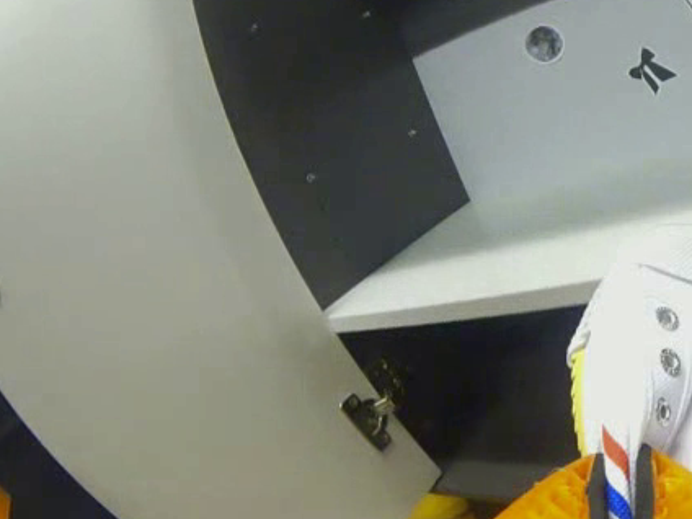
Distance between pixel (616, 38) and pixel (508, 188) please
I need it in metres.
Around 0.218 metres.
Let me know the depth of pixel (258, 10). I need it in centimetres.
Around 41.7 centimetres.
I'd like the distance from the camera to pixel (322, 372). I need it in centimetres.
Around 39.4 centimetres.
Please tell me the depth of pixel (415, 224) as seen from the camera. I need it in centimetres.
Around 51.2 centimetres.
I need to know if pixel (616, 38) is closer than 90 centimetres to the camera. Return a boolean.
True
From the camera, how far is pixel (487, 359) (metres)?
Around 0.519 metres.
